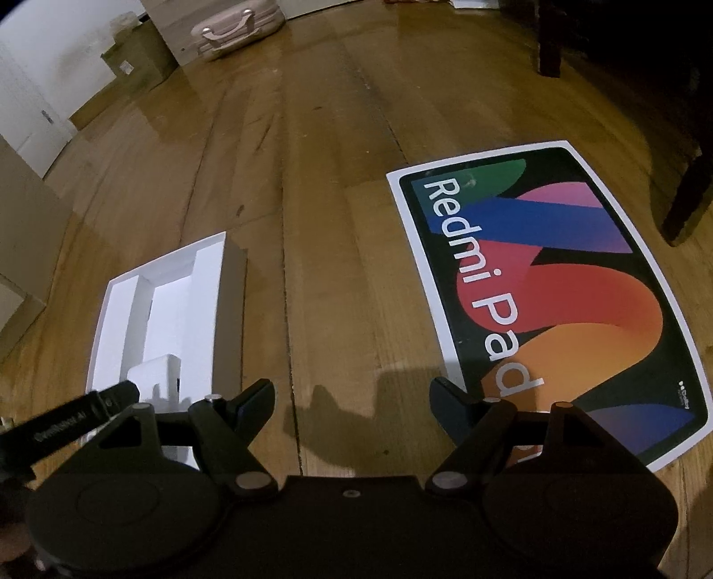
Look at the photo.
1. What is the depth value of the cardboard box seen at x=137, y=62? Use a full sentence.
Seen from the camera, the cardboard box seen at x=137, y=62 lies at a depth of 0.745 m.
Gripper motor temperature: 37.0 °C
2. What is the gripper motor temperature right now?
The gripper motor temperature is 37.0 °C.
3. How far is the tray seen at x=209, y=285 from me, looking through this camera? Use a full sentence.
Seen from the camera, the tray seen at x=209, y=285 lies at a depth of 0.248 m.
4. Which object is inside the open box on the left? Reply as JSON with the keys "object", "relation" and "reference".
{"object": "small white block-shaped item", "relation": "in", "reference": "open white box"}
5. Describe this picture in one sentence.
A black gripper is held over a wooden floor where an open white box and a colourful tablet box lid lie apart, with a pink case and some boxes in the background.
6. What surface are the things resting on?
A wooden floor
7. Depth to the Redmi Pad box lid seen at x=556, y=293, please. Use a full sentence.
The Redmi Pad box lid seen at x=556, y=293 sits 0.168 m from the camera.
